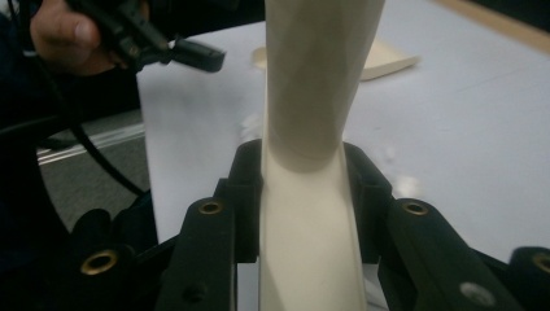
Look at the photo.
Please report the distance between the lens and the surface at 78,165. Use centimetres. Return JSON.
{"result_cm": 121.4}
What distance is there between the surface at 33,132 and the surface at 490,78 (centimetres)? Return JSON.
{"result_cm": 50.7}
I want to know how far the surface at 507,31 is from the surface at 288,266. Use centimetres. Return JSON.
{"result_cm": 54.2}
Camera-to-surface at 236,184 range (centimetres)? Return JSON.
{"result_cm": 8.0}
Depth estimate for the surface at 490,78, please. Use centimetres. Return JSON.
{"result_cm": 33.1}
At what distance from the camera does the surface at 33,132 appear (centimetres)? Return JSON.
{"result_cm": 28.1}
